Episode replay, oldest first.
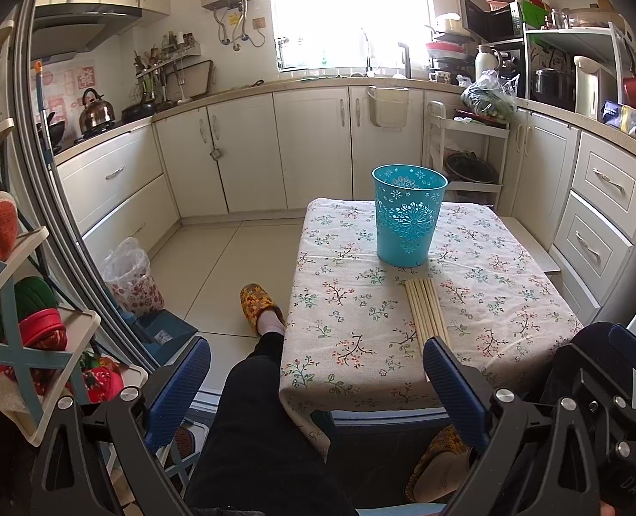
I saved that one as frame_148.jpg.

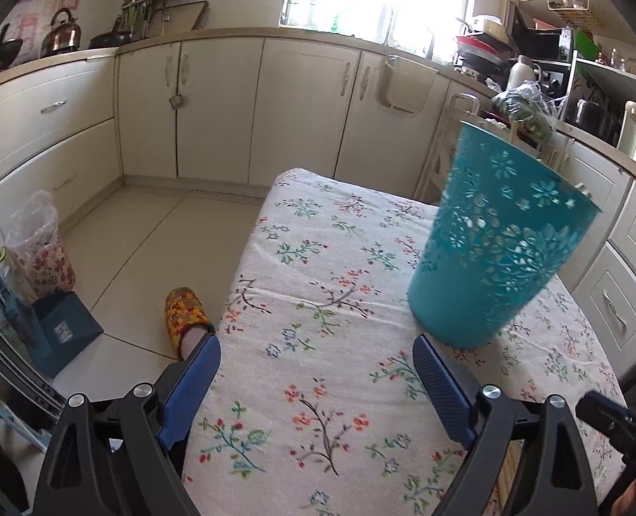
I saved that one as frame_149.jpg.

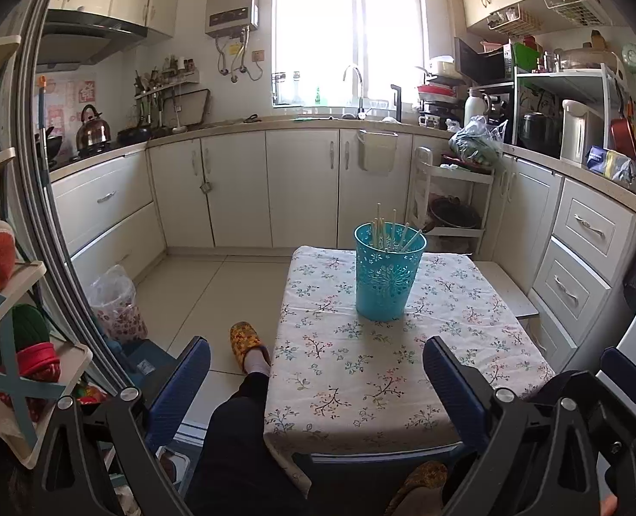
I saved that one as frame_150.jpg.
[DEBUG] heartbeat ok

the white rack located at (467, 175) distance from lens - 99 cm.
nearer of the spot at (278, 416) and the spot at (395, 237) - The spot at (278, 416).
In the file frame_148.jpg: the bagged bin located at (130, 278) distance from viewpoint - 82 cm.
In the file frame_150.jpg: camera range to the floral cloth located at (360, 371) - 39 cm.
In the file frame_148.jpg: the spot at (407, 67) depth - 130 cm.
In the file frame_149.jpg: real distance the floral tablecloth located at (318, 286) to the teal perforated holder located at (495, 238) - 14 cm.
